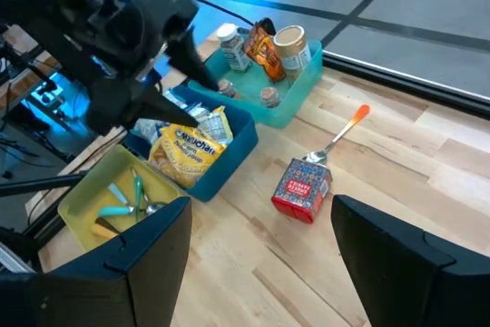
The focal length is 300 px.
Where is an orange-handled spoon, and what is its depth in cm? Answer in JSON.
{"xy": [317, 157], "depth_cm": 50.3}
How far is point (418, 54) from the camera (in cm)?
160.2
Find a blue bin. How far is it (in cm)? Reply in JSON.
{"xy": [208, 186], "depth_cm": 52.9}
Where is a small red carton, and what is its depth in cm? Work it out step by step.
Position in the image: (300, 192)
Edges: (289, 215), (314, 163)
Apparent span = sqrt((314 - 289)**2 + (215 - 163)**2) = 58 px
True span ~ 8.7 cm
Depth = focal length * true span / apparent span = 300 * 8.7 / 58 = 45.0 cm
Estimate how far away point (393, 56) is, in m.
1.660
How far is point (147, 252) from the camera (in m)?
0.067
